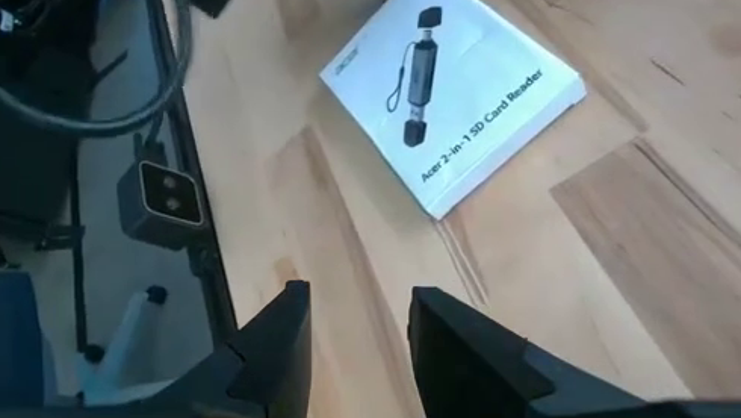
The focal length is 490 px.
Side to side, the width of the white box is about 8.2 cm.
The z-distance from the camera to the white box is 21.8 cm.
